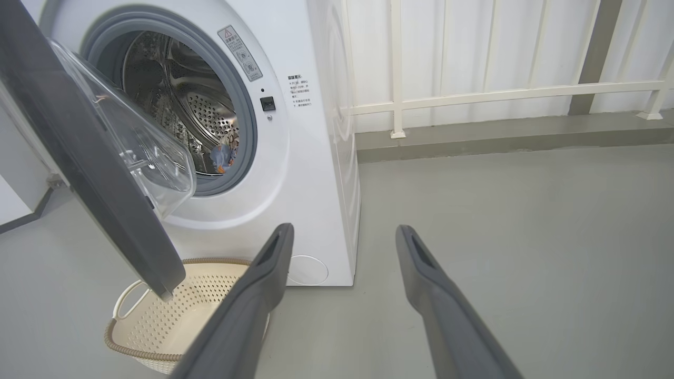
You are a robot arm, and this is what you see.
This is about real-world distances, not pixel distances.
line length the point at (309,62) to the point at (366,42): 34 in.
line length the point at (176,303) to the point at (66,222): 39 in.
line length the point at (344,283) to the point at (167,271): 16 in.
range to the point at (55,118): 7 in.
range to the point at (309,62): 14 in.
